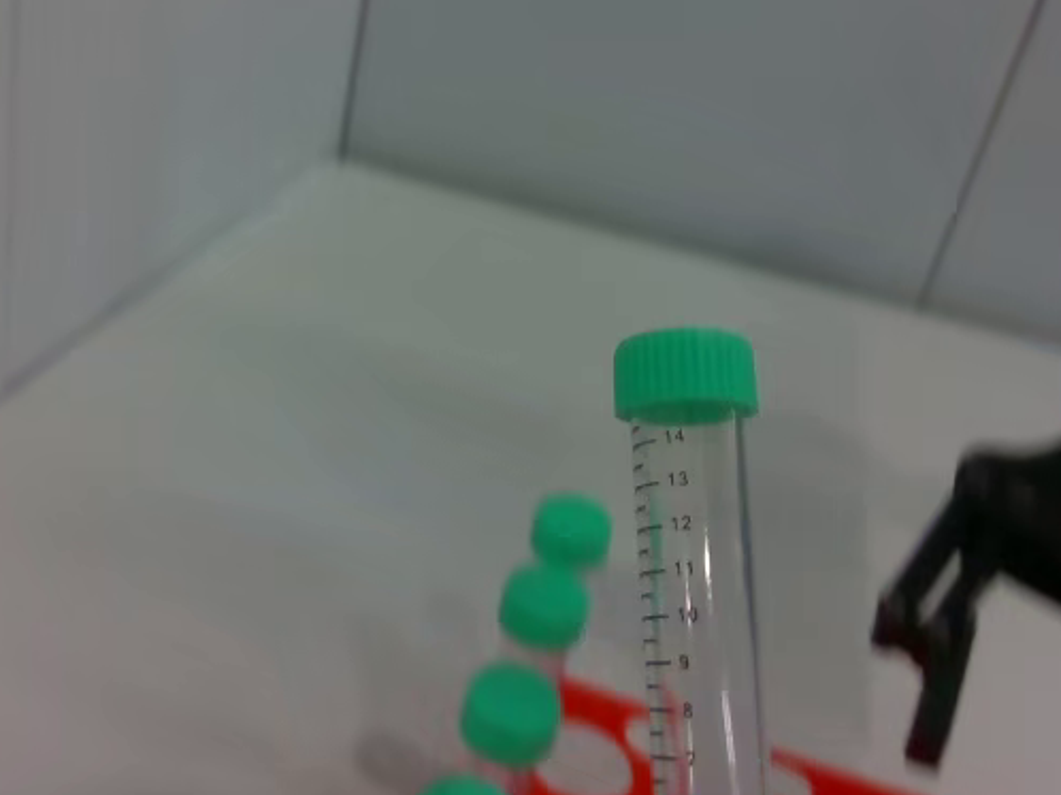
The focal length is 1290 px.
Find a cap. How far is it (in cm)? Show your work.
Pixel: (512, 708)
Endpoints: (495, 762), (527, 667)
Apparent span = sqrt((527 - 495)^2 + (762 - 667)^2) = 100 px
True span: about 2.2 cm
Distance = focal length * true span / apparent span = 1290 * 2.2 / 100 = 28.4 cm
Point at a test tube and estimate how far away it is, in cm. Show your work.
Pixel: (542, 614)
Endpoints: (502, 597), (580, 636)
Apparent span = sqrt((580 - 502)^2 + (636 - 597)^2) = 87 px
True span: about 2.0 cm
Distance = focal length * true span / apparent span = 1290 * 2.0 / 87 = 29.7 cm
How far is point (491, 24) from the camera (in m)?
0.807
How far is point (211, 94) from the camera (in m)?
0.654
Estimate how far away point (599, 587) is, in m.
0.502
